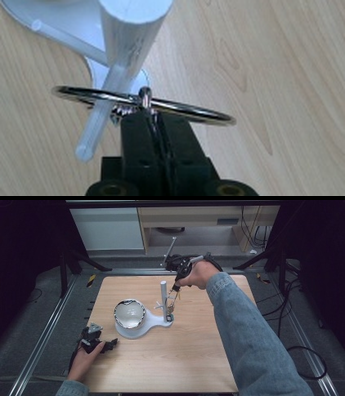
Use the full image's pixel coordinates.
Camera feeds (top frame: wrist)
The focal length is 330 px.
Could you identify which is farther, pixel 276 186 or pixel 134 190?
pixel 276 186

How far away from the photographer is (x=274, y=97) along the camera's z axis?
1.198ft

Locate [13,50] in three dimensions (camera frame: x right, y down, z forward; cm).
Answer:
(-16.5, -5.0, 32.1)

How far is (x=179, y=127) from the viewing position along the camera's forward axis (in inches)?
4.08

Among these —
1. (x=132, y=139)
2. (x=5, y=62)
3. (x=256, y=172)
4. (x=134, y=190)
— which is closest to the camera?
(x=134, y=190)

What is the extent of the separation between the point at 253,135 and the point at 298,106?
2.26 inches

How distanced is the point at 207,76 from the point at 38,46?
0.18m

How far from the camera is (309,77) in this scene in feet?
1.23

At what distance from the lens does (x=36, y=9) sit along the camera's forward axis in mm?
316

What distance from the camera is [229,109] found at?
355 mm

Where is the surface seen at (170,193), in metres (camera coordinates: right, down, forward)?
(-0.001, 0.024, 0.082)

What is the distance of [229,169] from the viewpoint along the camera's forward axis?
0.35 metres

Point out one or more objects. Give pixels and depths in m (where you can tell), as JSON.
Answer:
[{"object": "metal key ring", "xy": [144, 103]}, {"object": "post", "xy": [128, 11], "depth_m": 0.082}]

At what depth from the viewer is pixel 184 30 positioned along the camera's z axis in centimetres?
35.4

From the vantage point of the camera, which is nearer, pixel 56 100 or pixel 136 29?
pixel 136 29

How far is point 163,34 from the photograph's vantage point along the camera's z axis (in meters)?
0.35

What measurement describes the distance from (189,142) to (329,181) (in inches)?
12.90

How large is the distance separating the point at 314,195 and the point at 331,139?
0.204ft
